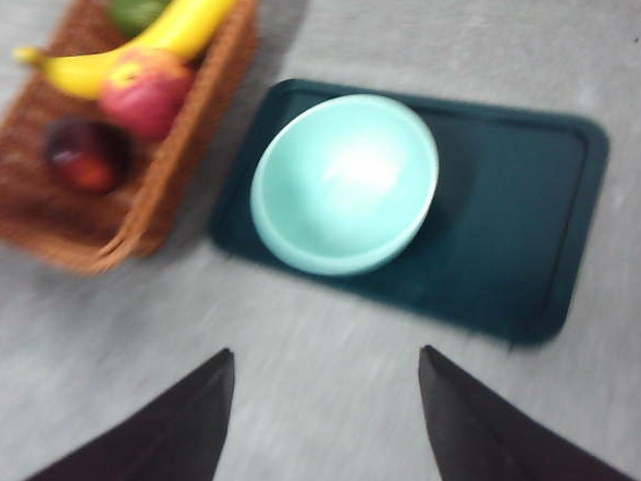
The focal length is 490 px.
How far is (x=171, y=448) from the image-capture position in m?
0.085

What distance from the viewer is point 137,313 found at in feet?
1.307

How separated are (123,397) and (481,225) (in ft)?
0.962

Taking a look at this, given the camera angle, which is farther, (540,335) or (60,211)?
(60,211)

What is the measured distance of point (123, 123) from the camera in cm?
40.0

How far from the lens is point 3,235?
15.26 inches

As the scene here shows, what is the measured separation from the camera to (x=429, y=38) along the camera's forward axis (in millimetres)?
413

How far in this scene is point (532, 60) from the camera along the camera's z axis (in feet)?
1.235

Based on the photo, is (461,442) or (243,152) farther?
(243,152)

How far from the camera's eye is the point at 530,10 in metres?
0.394

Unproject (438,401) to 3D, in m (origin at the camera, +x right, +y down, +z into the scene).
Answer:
(0.025, 0.034, 0.103)

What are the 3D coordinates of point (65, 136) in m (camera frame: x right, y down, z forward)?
(-0.202, -0.082, 0.394)

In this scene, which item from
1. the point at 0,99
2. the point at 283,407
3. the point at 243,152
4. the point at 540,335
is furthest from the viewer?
the point at 0,99

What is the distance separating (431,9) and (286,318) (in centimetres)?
29.0

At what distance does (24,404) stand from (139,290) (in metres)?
0.129

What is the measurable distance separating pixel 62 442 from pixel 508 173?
38.7cm

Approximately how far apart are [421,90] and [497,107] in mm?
63

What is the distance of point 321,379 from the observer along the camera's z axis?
0.335 m

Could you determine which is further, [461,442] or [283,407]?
[283,407]

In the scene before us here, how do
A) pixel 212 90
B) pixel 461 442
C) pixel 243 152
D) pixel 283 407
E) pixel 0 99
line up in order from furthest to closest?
pixel 0 99 → pixel 243 152 → pixel 212 90 → pixel 283 407 → pixel 461 442

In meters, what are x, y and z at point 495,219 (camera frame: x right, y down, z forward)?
(0.120, -0.015, 0.336)

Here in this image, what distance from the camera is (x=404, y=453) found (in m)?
0.303

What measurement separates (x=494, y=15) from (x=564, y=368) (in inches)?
11.08
